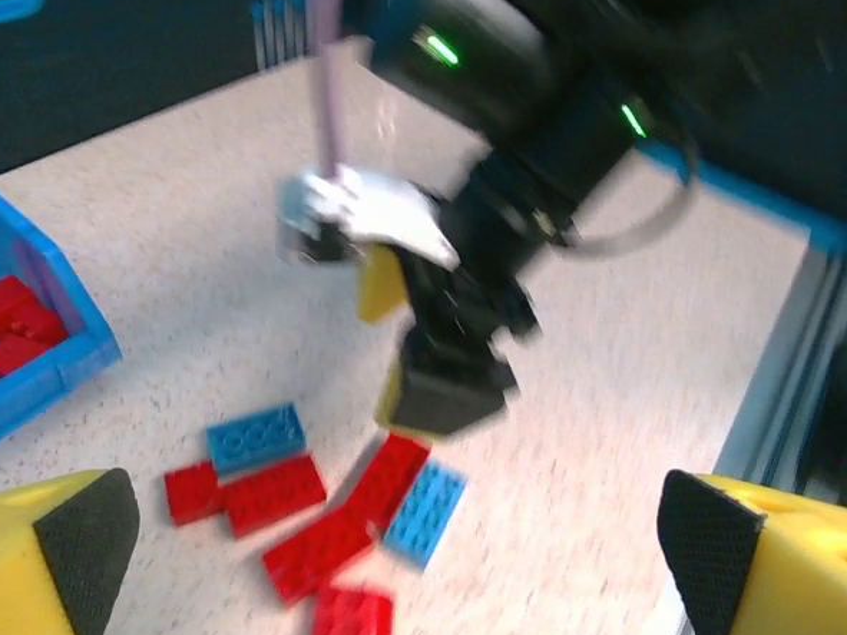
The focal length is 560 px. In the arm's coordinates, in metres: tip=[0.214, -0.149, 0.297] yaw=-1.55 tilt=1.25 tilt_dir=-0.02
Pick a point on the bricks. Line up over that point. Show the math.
Bricks: pixel (275, 496)
Spot straight below the gripper: below the picture
Error right in the picture ≈ -0.050 m
Error up in the picture ≈ 0.119 m
Picture right, in the arm's axes = (cos(yaw), sin(yaw)) = (cos(-1.55), sin(-1.55)) = (0.021, -1.000)
Picture up, in the arm's axes = (-sin(yaw), cos(yaw)) = (1.000, 0.021)
Move = error right × picture right + error up × picture up = -0.050 × (0.021, -1.000) + 0.119 × (1.000, 0.021) = (0.118, 0.052) m
Goal = tip + move = (0.214, -0.149) + (0.118, 0.052) = (0.332, -0.097) m
Distance to move = √(0.118² + 0.052²) = 0.129 m
Lined up before the move (within 0.02 m)? 0.129 ≥ 0.02, so no
